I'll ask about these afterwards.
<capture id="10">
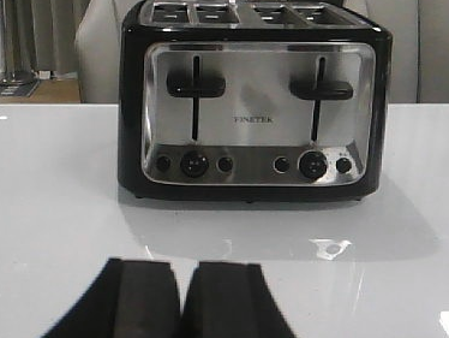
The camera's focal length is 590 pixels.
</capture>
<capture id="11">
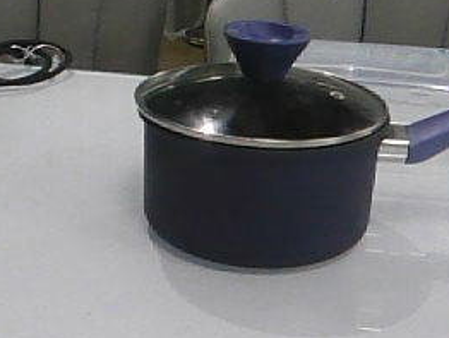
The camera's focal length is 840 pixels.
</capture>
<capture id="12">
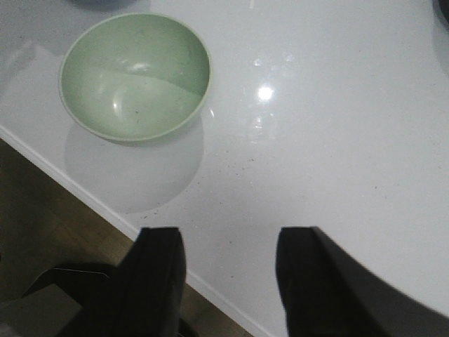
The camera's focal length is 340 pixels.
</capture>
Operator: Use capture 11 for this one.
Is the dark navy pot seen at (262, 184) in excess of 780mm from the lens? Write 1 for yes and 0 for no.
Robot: 0
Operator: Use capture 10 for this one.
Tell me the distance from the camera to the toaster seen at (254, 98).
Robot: The distance from the camera to the toaster seen at (254, 98) comes out to 550mm.
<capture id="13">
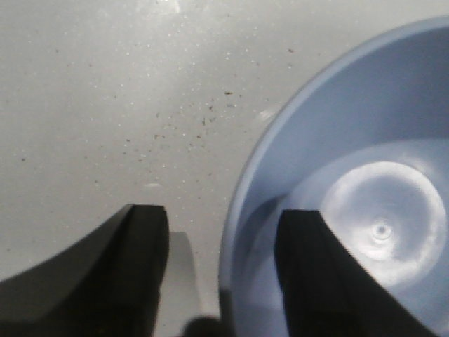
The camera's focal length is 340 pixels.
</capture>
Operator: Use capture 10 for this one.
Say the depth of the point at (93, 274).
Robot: The scene depth at the point at (93, 274) is 465mm.
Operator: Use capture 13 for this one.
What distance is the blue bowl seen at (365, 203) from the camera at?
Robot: Seen from the camera, the blue bowl seen at (365, 203) lies at a depth of 144mm.
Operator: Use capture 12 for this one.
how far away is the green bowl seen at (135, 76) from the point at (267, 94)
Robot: The direct distance between the point at (267, 94) and the green bowl seen at (135, 76) works out to 139mm.
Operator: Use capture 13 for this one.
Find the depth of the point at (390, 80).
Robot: The depth of the point at (390, 80) is 109mm.
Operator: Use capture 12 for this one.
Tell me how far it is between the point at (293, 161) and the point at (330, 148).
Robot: The Euclidean distance from the point at (293, 161) to the point at (330, 148) measures 40mm.
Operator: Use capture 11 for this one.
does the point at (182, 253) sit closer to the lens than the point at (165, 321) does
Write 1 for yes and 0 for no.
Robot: 0
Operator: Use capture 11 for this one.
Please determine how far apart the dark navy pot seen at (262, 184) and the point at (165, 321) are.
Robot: A straight line from the dark navy pot seen at (262, 184) to the point at (165, 321) would be 99mm long.
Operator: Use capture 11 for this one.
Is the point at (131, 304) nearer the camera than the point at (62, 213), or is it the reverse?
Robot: Of the two, the point at (131, 304) and the point at (62, 213), the one nearest the camera is the point at (131, 304).
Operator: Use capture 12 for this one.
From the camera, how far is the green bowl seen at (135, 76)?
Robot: The scene depth at the green bowl seen at (135, 76) is 357mm.
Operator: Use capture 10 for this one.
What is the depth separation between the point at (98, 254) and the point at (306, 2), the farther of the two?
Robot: Relative to the camera, the point at (306, 2) is deeper than the point at (98, 254) by 234mm.
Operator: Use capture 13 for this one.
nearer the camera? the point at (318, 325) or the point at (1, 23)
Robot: Between the point at (1, 23) and the point at (318, 325), the nearer to the camera turns out to be the point at (318, 325).
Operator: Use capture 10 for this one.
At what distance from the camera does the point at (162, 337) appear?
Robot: The image puts the point at (162, 337) at a depth of 108mm.
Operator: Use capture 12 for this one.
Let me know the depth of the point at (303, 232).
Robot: The point at (303, 232) has a depth from the camera of 104mm.
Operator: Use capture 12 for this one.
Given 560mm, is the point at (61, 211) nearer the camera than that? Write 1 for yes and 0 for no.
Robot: 0
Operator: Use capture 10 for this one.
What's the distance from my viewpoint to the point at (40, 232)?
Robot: The depth of the point at (40, 232) is 524mm.
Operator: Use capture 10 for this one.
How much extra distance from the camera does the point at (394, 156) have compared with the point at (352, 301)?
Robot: The point at (394, 156) is farther from the camera than the point at (352, 301) by 286mm.
